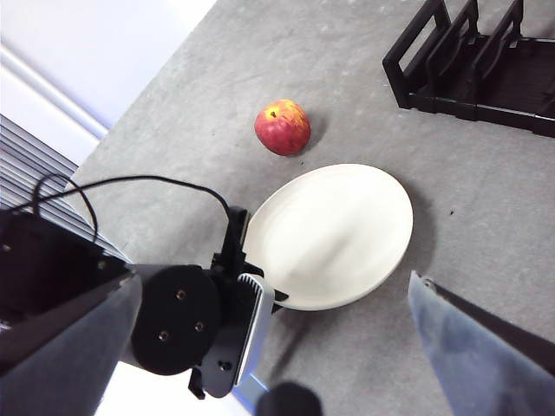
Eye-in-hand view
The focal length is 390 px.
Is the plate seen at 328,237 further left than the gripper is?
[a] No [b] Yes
[a]
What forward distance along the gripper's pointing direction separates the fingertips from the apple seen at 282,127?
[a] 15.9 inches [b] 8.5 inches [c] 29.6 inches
[a]
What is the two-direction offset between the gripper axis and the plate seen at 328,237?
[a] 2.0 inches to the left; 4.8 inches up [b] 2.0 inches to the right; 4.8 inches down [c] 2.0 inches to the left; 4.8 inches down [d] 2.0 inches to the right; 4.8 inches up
[b]
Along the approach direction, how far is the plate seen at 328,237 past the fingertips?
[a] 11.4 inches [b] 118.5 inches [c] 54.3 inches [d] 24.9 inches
[a]
